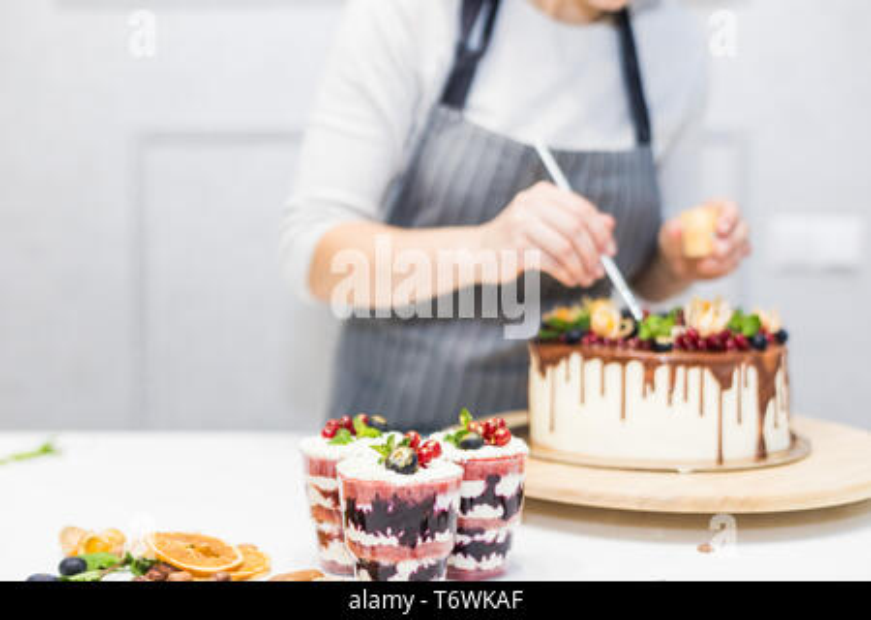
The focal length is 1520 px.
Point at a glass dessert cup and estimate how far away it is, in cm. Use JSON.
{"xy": [486, 510], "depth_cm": 96.5}
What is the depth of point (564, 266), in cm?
127.1
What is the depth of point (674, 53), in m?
1.618
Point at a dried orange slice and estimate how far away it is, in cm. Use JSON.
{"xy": [194, 553], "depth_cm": 99.2}
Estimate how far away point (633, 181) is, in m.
1.568
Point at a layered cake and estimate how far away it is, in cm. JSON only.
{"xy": [660, 386], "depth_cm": 123.5}
